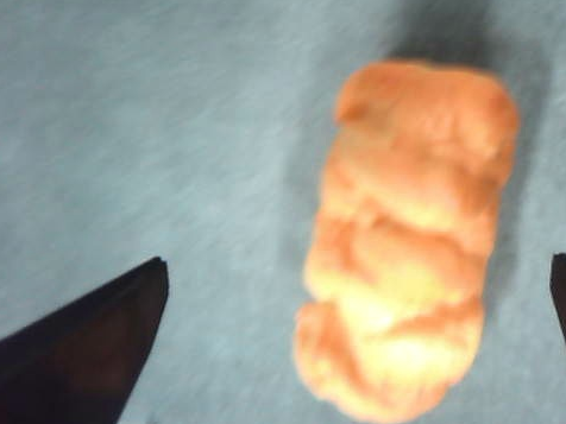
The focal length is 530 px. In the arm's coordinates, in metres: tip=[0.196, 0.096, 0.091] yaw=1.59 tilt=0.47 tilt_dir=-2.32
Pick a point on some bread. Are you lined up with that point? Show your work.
Bread: pixel (403, 241)
Where the gripper would land: (403, 240)
Offset right in the picture ≈ 0.000 m
Offset up in the picture ≈ -0.001 m
Picture right, in the arm's axes = (cos(yaw), sin(yaw)) = (cos(1.59), sin(1.59)) = (-0.019, 1.000)
Picture up, in the arm's axes = (-sin(yaw), cos(yaw)) = (-1.000, -0.019)
Move = offset right × picture right + offset up × picture up = 0.000 × (-0.019, 1.000) + (-0.001) × (-1.000, -0.019) = (0.001, 0.000) m
Goal = tip + move = (0.196, 0.096) + (0.001, 0.000) = (0.197, 0.096) m
Distance to move = √(0.001² + 0.000²) = 0.001 m
Lined up (within 0.02 m)? 0.001 < 0.02, so yes
